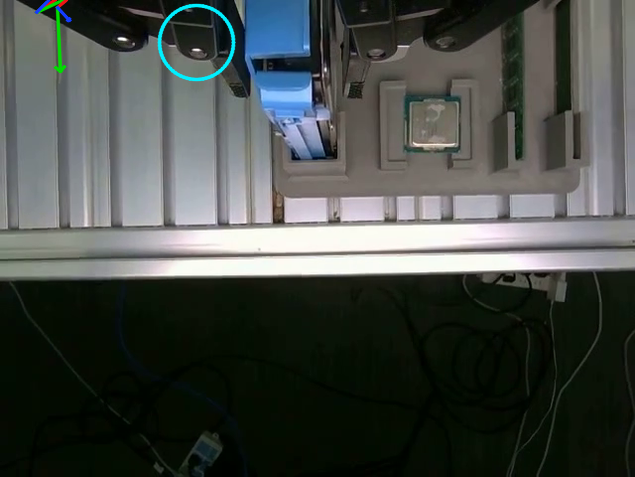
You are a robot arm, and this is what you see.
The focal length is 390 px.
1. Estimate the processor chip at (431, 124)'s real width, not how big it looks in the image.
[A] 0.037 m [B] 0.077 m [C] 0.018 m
A
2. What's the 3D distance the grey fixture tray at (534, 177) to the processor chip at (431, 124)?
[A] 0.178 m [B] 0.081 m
B
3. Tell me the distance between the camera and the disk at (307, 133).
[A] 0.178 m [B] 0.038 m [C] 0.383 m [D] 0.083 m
A
